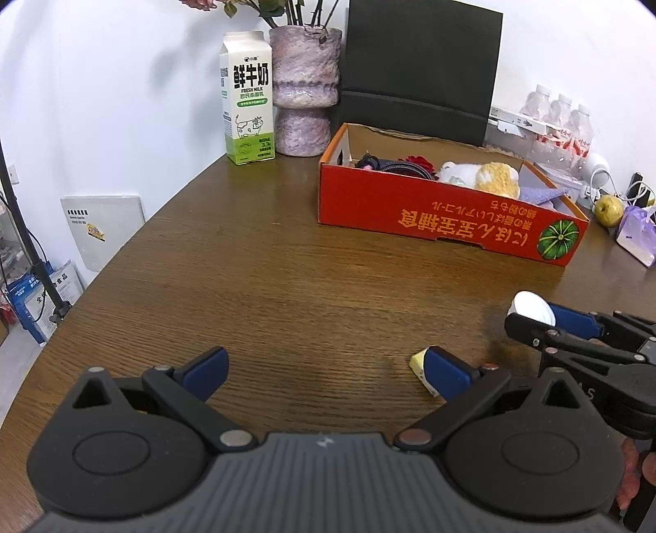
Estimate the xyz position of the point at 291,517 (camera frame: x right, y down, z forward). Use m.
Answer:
(-0.006, 0.039, 0.037)

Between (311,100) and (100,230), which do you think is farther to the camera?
(100,230)

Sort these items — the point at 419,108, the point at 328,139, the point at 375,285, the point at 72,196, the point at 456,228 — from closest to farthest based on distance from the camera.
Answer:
1. the point at 375,285
2. the point at 456,228
3. the point at 419,108
4. the point at 328,139
5. the point at 72,196

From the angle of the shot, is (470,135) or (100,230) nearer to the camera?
(470,135)

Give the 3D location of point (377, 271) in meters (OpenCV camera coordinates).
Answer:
(0.046, -0.002, 0.275)

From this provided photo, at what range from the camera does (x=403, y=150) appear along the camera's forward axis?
1.536 ft

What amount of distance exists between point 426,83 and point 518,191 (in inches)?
9.19

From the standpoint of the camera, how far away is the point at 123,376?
0.564 ft

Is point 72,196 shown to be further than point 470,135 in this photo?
Yes

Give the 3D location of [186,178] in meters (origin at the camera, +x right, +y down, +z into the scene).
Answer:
(-0.352, -0.240, 0.686)

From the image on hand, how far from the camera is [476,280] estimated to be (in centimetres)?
27.3

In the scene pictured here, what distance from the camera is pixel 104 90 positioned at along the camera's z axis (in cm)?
53.0

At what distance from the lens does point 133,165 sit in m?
0.672

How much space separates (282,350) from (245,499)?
165mm

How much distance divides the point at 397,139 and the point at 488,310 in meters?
0.334

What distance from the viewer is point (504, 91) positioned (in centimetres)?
46.5

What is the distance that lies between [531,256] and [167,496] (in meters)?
0.384

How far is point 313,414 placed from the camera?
0.552ft

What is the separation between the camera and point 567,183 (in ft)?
1.412

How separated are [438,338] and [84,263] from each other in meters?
1.279

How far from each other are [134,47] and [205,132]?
1.034 ft

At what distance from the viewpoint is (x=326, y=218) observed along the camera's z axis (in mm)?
325

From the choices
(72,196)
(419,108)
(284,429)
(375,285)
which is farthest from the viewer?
(72,196)
